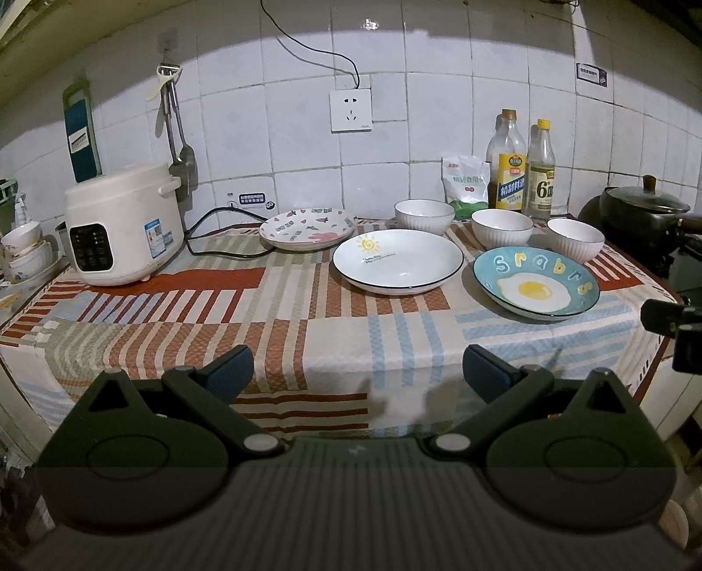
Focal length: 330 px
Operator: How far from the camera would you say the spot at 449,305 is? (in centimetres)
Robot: 42.9
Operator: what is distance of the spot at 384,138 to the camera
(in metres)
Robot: 0.670
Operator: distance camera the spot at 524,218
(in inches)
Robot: 22.0
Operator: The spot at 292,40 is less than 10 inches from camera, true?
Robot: No
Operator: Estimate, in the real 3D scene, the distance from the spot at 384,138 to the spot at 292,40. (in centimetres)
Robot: 30.0
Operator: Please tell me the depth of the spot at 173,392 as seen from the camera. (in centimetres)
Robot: 7.7
